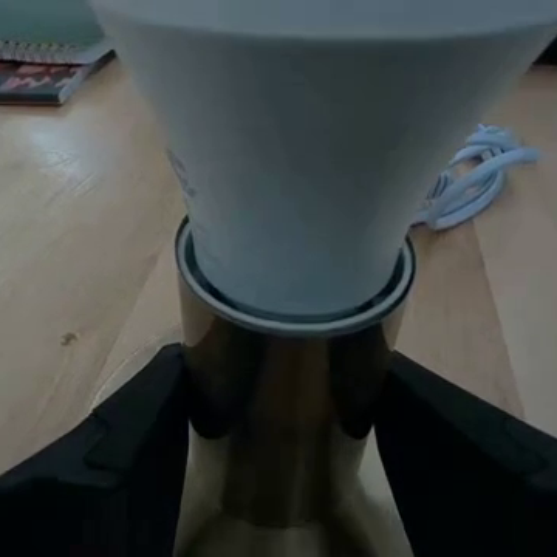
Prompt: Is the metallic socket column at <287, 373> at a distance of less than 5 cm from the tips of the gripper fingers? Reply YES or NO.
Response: YES

